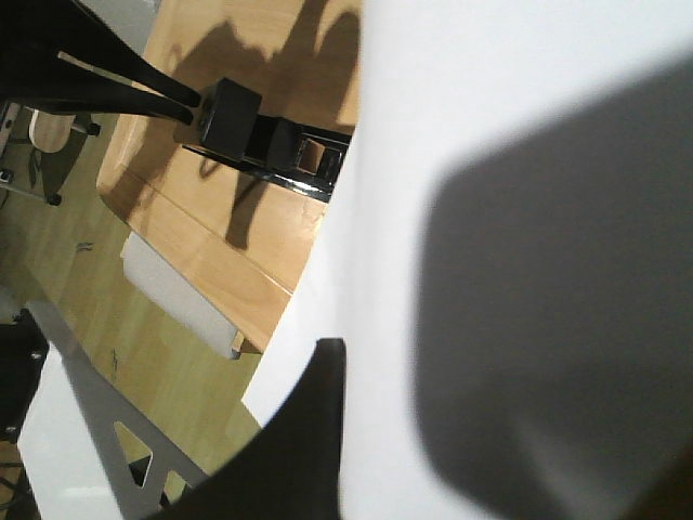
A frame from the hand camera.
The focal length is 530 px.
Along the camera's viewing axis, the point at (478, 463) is 17 cm out.
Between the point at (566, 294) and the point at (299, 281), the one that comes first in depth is the point at (566, 294).
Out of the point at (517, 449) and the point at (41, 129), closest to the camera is the point at (517, 449).
